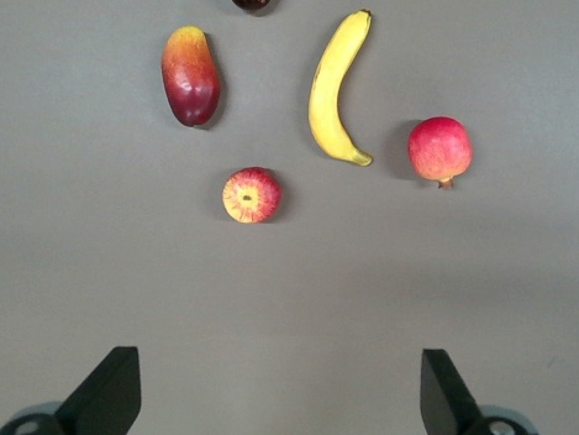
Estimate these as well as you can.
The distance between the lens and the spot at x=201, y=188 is sixty-five centimetres.
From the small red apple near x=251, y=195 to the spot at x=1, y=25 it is forty-one centimetres.
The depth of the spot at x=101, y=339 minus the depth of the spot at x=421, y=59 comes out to ten centimetres.
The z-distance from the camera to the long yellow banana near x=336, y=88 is fifty-eight centimetres.
